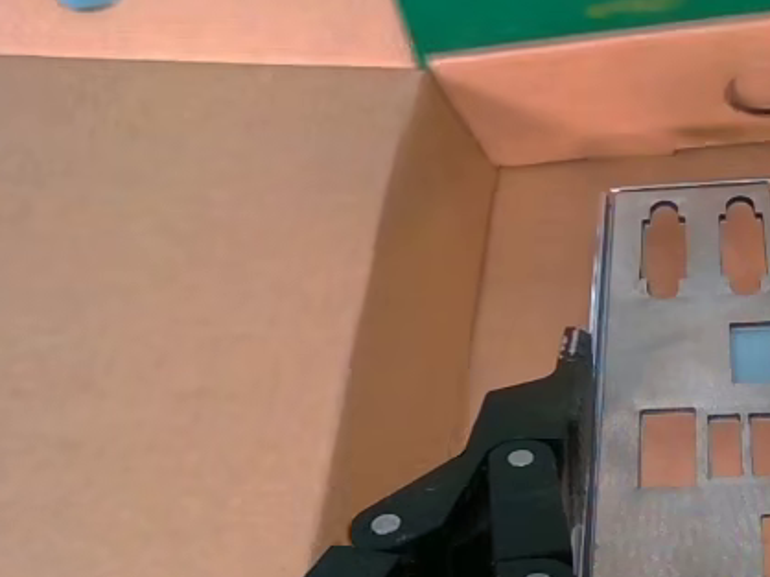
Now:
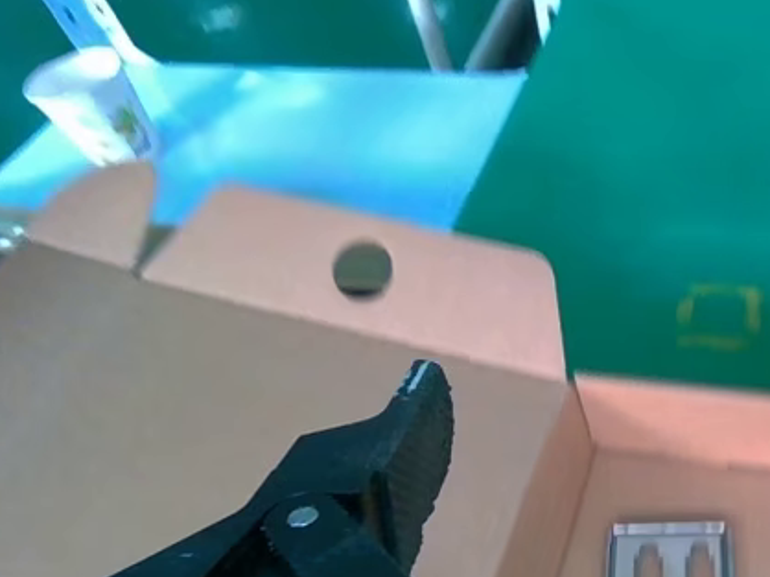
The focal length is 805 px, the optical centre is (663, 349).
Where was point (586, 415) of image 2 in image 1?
[463, 117]
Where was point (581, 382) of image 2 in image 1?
[439, 64]
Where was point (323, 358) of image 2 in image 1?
[67, 107]
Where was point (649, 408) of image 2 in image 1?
[545, 84]
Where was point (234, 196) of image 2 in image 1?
out of view
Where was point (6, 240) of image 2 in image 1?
out of view
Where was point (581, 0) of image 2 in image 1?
out of view
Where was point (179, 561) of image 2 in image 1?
on the gripper
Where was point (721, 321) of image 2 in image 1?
out of view
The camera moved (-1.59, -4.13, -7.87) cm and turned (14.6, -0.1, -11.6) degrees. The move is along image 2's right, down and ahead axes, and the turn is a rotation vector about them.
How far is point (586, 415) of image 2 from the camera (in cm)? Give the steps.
Match in image 1: (463, 117)
Lens distortion: small
With the camera's turn undone = (463, 117) rotated by (-14.6, 0.1, 11.6) degrees = (502, 294)
Disparity in y = 294 - 415 = -121 px
Pixels from centre = 294 - 349 = -55 px
Depth = (focal length * move down - pixels from centre * move ahead) / disparity = (805 * (-4.13) - (-55) * (-7.87)) / (-121) = (-3324.65 - 432.85) / (-121) = -3757.5 / (-121) = 31.1 cm
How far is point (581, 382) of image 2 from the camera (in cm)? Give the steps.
Match in image 1: (439, 64)
Lens distortion: small
With the camera's turn undone = (439, 64) rotated by (-14.6, 0.1, 11.6) degrees = (492, 243)
Disparity in y = 243 - 382 = -139 px
Pixels from centre = 243 - 349 = -106 px
Depth = (focal length * move down - pixels from centre * move ahead) / disparity = (805 * (-4.13) - (-106) * (-7.87)) / (-139) = (-3324.65 - 834.22) / (-139) = -4158.87 / (-139) = 29.9 cm
